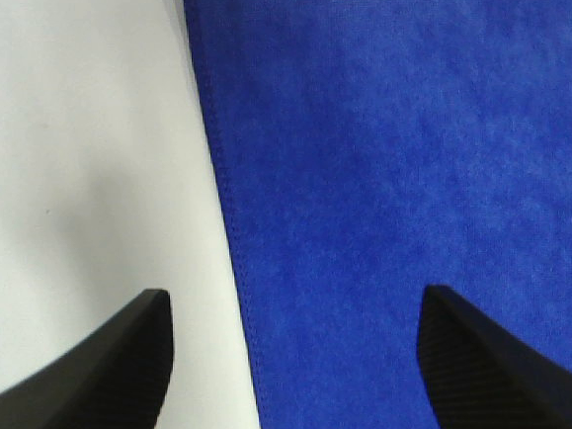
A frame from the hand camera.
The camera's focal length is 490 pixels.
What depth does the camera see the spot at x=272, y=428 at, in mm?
229
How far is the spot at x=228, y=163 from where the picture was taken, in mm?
205
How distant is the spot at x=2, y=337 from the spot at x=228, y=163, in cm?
10.9
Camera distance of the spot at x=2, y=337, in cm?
19.2
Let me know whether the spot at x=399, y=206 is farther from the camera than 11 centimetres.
Yes.
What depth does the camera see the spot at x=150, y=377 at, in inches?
4.1
